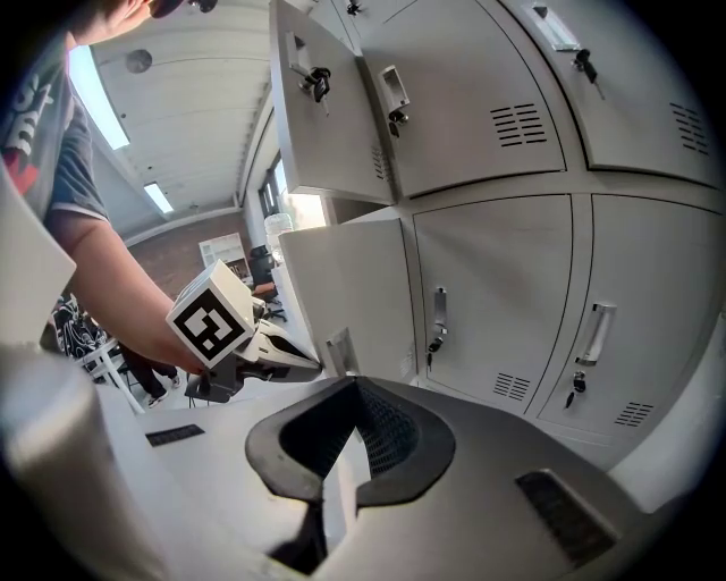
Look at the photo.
Estimate how far from the lens pixel (490, 365) is. Answer in cm. Just the number.
28.1
pixel (379, 191) or pixel (312, 220) nearer to camera
pixel (379, 191)
What's the distance from my viewpoint to pixel (480, 297) (cm)? Just the number.
26.7
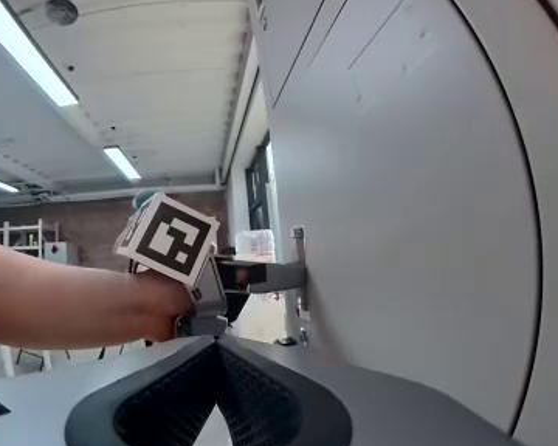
Estimate how far from the lens pixel (168, 45) is. Answer in cm. Just the number.
151.8
pixel (334, 95) or pixel (39, 166) nearer to camera
pixel (334, 95)
What's the distance from my viewpoint to pixel (231, 203) (cm)? Just the number.
401.0
